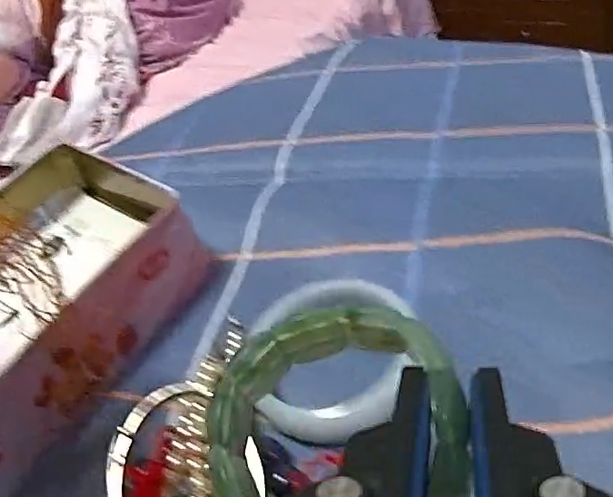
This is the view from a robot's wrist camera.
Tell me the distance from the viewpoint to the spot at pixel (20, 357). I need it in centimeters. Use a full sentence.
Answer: From the viewpoint of this photo, the spot at pixel (20, 357) is 21 cm away.
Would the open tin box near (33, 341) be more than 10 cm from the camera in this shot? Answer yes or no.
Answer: Yes
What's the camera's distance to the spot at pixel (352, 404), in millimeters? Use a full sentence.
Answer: Along the camera's viewing axis, the spot at pixel (352, 404) is 189 mm out.
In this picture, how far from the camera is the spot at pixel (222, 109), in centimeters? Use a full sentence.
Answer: The spot at pixel (222, 109) is at a depth of 40 cm.
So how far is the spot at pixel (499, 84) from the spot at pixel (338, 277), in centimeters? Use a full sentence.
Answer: The direct distance between the spot at pixel (499, 84) and the spot at pixel (338, 277) works out to 17 cm.
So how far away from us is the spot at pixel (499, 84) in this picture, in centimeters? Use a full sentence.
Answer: The camera is separated from the spot at pixel (499, 84) by 33 cm.
